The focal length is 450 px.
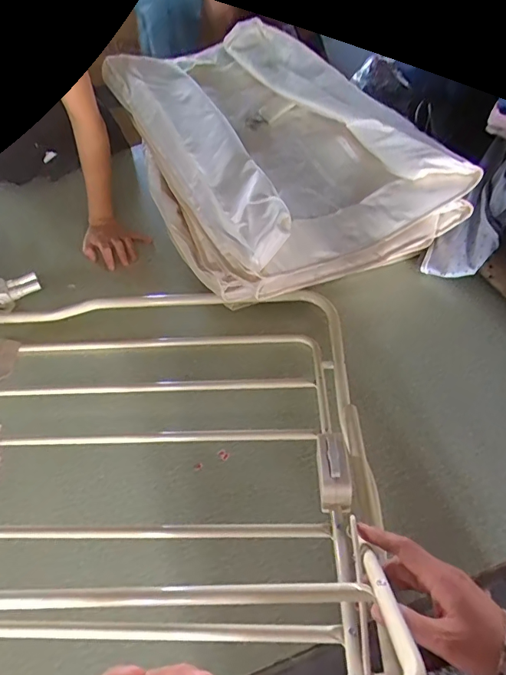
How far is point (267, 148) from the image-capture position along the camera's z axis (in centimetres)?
88.6

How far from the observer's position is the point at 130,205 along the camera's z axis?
126.6 centimetres

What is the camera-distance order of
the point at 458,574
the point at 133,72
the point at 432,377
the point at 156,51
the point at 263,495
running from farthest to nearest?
the point at 156,51 → the point at 133,72 → the point at 432,377 → the point at 263,495 → the point at 458,574

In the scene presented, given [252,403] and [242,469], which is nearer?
[242,469]

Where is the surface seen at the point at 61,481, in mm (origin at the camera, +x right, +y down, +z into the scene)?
(-286, 215, 681)

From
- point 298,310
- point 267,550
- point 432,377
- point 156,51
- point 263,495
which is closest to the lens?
point 267,550

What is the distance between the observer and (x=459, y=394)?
68.2 centimetres

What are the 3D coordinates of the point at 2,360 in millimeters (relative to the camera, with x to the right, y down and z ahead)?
(-432, 39, 786)

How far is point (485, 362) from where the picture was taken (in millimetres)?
716

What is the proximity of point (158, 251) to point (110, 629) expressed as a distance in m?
0.717

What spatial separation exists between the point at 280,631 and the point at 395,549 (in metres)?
0.133

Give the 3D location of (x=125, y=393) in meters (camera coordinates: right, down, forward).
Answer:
(-0.203, 0.090, 0.723)

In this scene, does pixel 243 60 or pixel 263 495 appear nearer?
pixel 263 495

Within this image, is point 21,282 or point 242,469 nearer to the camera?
point 242,469

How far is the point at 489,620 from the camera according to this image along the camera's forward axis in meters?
0.346

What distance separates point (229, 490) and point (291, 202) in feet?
1.509

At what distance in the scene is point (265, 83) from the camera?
0.967m

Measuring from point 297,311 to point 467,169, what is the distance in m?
0.332

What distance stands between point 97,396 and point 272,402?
279 mm

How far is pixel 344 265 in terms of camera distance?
69.8 cm

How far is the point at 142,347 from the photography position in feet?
2.620

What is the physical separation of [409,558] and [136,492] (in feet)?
1.331

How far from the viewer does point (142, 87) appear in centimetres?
92.5
